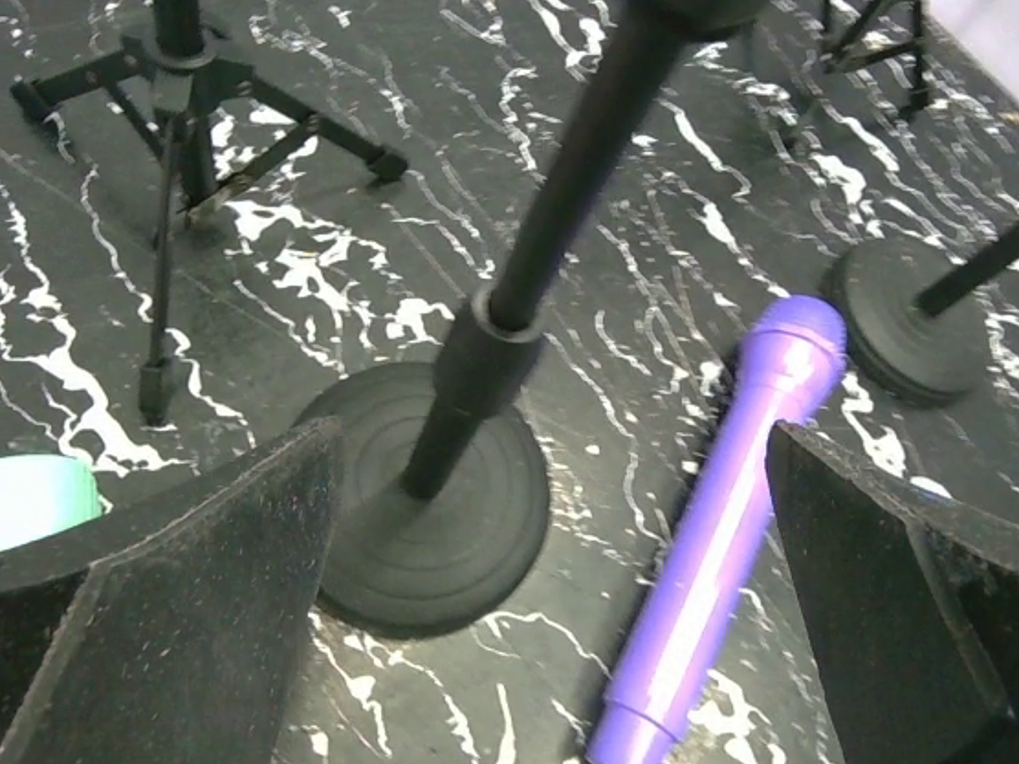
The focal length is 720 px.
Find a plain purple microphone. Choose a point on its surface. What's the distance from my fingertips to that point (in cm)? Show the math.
Where the fingertips would meet: pixel (556, 438), depth ~ 14.9 cm
Plain purple microphone: pixel (792, 352), depth ~ 33.2 cm
Ahead = object depth - fingertip depth = 33.2 - 14.9 = 18.3 cm
Right of the fingertips ~ 10.7 cm
Down from the fingertips ~ -1.7 cm
Distance = sqrt(ahead**2 + right**2 + down**2) = sqrt(18.3**2 + 10.7**2 + (-1.7)**2) = 21.3 cm
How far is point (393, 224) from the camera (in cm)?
34.9
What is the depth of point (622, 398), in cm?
34.4
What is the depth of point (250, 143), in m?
0.34
